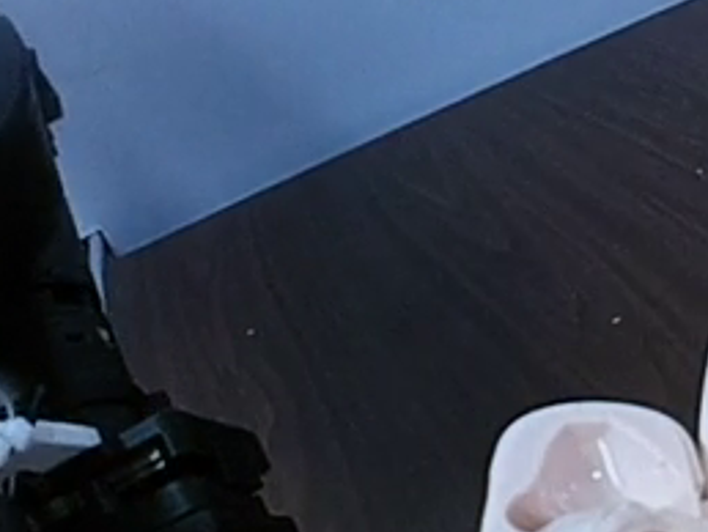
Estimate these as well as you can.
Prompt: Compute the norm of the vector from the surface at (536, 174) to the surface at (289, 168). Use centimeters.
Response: 28.4

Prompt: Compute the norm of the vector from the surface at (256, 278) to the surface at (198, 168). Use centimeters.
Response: 20.5

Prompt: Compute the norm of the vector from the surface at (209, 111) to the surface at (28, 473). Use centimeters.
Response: 62.1

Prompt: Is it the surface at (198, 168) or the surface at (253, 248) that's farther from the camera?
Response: surface at (198, 168)

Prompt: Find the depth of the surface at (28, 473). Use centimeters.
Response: 23.2

